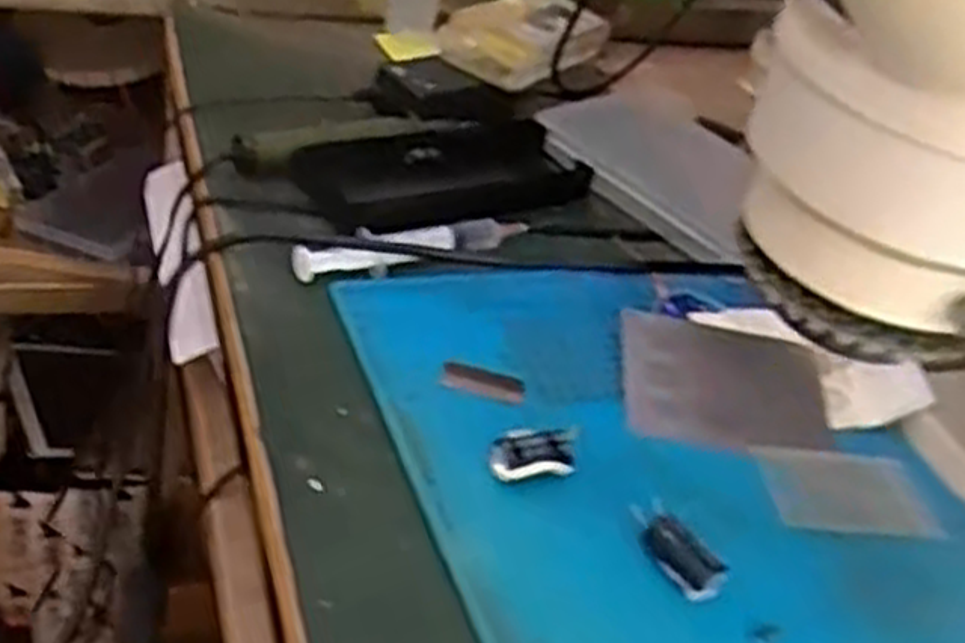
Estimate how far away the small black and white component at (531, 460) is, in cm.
49.4
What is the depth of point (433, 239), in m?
0.60
